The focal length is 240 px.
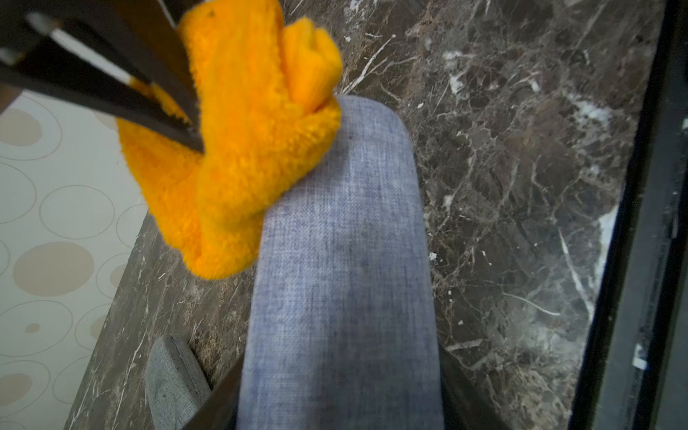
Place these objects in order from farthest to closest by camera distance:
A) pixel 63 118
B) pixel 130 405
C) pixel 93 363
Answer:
pixel 93 363
pixel 63 118
pixel 130 405

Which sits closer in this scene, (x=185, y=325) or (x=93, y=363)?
(x=185, y=325)

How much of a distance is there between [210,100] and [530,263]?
18.2 centimetres

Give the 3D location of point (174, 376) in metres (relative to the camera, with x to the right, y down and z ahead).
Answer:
(-0.190, 0.169, 0.273)

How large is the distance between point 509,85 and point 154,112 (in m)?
0.22

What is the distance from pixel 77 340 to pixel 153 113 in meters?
0.73

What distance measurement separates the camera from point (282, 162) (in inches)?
2.85

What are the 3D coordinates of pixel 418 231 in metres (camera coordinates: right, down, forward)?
(0.026, 0.005, 0.088)

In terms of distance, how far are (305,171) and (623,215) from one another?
0.566 feet

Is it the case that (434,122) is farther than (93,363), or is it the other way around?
(93,363)

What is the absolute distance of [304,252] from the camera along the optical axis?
0.246 feet

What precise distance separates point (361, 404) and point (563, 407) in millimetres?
135

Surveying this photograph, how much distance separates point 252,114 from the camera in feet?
0.23

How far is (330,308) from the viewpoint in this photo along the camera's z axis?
2.76 inches

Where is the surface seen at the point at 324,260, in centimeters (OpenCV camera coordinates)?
(-0.6, 1.3, 7.4)

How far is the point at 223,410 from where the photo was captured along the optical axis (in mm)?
68

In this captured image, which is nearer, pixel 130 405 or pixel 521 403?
pixel 521 403

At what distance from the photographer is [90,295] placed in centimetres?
53.2

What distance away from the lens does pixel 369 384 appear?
0.07 meters

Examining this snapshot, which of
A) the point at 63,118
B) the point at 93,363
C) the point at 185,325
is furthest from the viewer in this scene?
the point at 93,363

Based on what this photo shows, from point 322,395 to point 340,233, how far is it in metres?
0.04

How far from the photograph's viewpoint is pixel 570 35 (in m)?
0.17

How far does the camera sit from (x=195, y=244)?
0.374 ft
